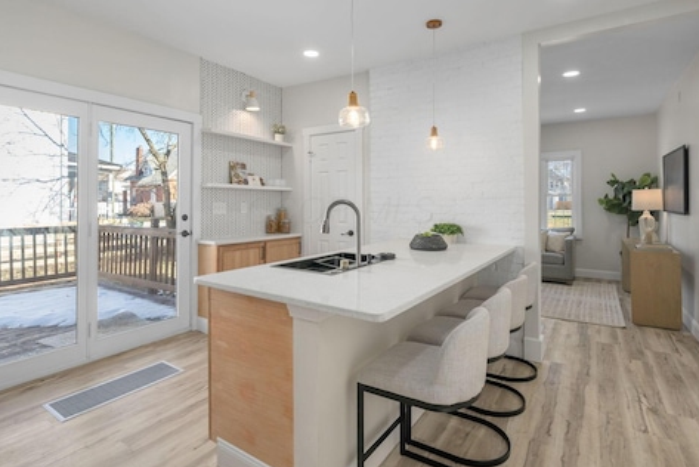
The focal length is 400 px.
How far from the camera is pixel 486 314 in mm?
1644

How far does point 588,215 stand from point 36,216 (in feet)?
25.2

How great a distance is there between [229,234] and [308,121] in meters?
1.64

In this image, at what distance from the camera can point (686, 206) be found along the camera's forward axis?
4153 millimetres

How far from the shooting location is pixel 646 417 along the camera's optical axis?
2.50m

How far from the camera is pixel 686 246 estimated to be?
4312mm

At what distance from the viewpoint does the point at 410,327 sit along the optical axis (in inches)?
96.8

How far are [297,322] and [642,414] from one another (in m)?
2.29

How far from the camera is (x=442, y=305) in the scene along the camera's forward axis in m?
2.97

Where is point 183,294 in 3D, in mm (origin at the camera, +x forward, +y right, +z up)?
(3913, -1630, -592)

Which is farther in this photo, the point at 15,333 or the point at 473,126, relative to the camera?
the point at 473,126

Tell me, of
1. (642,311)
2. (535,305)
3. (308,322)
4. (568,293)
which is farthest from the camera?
(568,293)

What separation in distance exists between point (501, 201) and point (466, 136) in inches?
26.7

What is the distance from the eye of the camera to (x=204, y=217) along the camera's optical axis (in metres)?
4.07

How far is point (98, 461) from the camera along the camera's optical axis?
2010mm

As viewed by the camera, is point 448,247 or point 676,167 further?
point 676,167

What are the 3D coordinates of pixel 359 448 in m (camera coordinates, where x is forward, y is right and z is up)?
(1.71, 0.04, -0.88)

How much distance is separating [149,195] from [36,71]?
125 cm

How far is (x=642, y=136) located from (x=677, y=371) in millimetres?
4829

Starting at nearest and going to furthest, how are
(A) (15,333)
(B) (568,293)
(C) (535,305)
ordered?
1. (A) (15,333)
2. (C) (535,305)
3. (B) (568,293)

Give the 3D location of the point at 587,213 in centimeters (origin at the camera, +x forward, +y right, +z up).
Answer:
(704, 413, 37)

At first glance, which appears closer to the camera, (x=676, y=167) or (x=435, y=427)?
(x=435, y=427)

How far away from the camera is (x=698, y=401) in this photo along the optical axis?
270 cm
